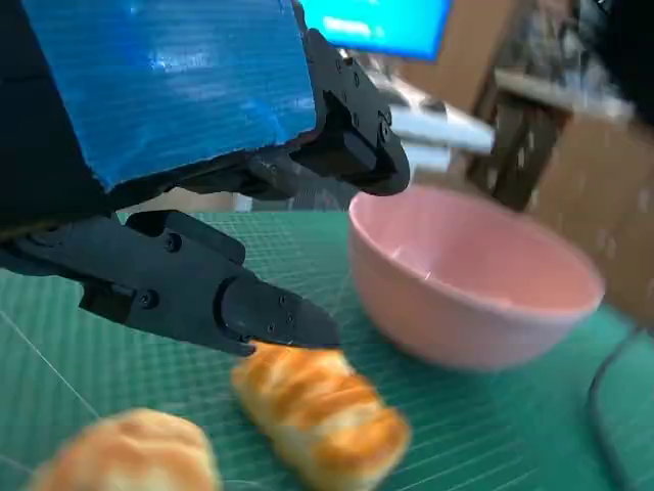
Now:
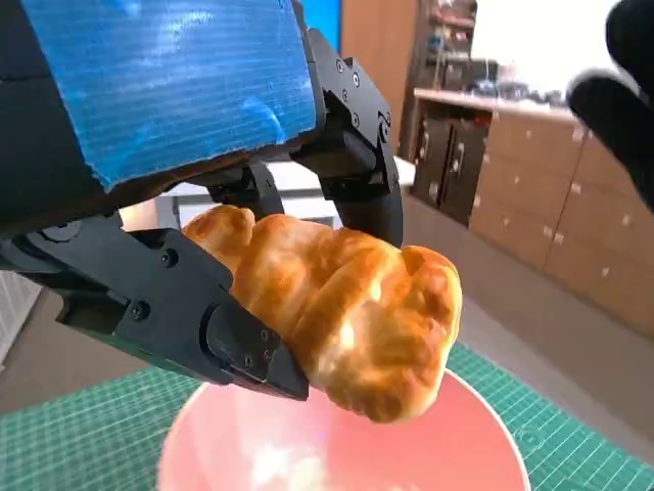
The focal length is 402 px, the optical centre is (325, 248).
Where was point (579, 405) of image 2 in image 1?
hidden
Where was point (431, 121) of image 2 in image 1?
[505, 106]
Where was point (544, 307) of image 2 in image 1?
hidden
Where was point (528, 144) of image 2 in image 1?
[603, 145]
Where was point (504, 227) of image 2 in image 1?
[555, 224]
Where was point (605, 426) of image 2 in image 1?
hidden
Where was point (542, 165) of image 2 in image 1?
[611, 168]
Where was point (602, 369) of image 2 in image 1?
hidden
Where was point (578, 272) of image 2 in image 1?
[622, 281]
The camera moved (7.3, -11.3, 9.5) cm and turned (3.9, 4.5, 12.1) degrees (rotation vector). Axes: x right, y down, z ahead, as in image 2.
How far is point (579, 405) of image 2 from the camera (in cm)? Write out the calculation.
Same point in image 1: hidden, so can't triangulate
Estimated depth ≈ 131.9 cm
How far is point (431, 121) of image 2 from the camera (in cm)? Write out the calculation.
Same point in image 1: (505, 106)
Lens distortion: small
Corrected for the turn = (505, 106) rotated by (-3.9, -4.5, -12.1) degrees = (436, 110)
Disparity in y = 110 - 121 = -11 px
Pixels from centre = 110 - 248 = -138 px
Depth = (focal length * move down - pixels from centre * move ahead) / disparity = (402 * (-11.3) - (-138) * 9.5) / (-11) = (-4542.6 - (-1311)) / (-11) = -3231.6 / (-11) = 293.8 cm
